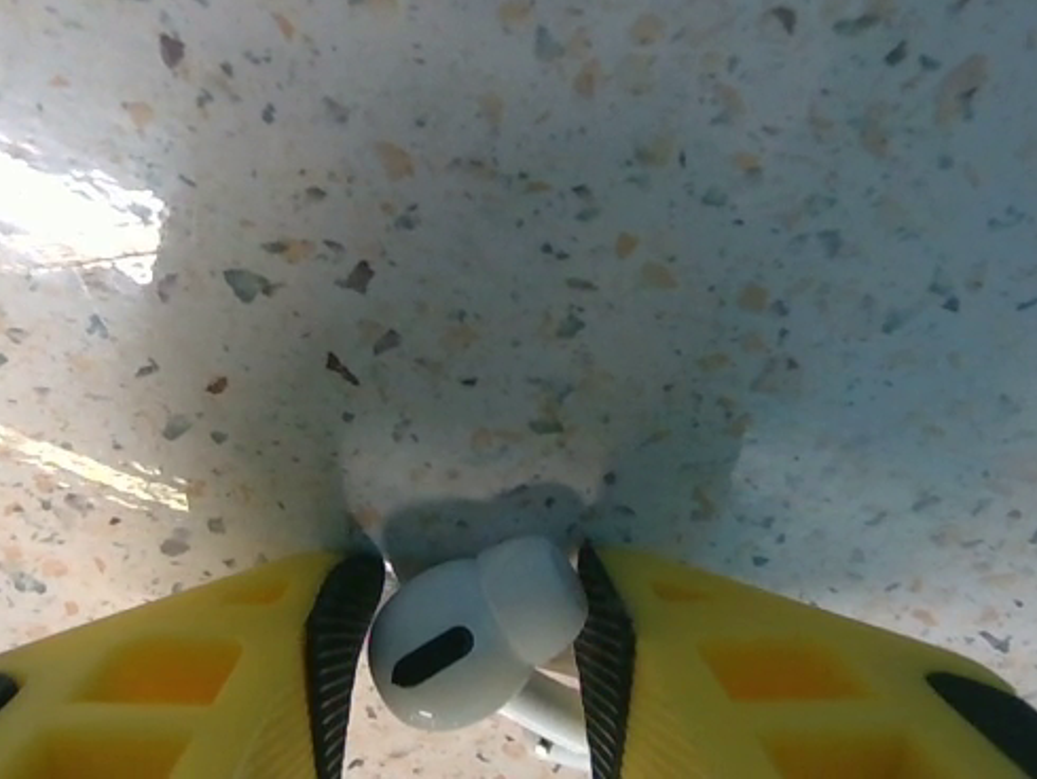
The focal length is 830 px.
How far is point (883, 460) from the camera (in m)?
0.084
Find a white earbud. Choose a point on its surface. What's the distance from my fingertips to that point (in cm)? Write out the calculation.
Where the fingertips would meet: at (464, 587), depth ~ 9.3 cm
White earbud: at (460, 640), depth ~ 8.3 cm
Forward = object depth - fingertip depth = 8.3 - 9.3 = -1.0 cm
Right of the fingertips ~ -0.1 cm
Down from the fingertips ~ 0.2 cm
Straight-line distance = sqrt(forward**2 + right**2 + down**2) = sqrt((-1.0)**2 + (-0.1)**2 + 0.2**2) = 1.0 cm
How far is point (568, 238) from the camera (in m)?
0.072
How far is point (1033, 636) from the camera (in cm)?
9.8
